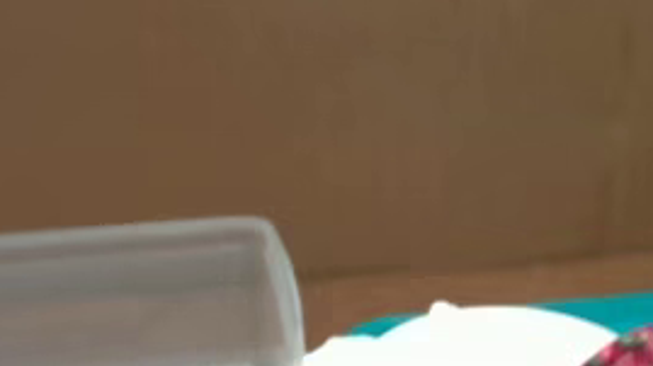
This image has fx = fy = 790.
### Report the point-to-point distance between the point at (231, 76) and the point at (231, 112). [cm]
about 2.6 cm

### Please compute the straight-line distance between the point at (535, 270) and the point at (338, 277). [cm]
about 16.5 cm

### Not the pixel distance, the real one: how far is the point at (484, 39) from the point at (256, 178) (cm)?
about 20.1 cm

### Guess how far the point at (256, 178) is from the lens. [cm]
about 61.6 cm

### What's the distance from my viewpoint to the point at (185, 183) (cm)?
about 61.2 cm

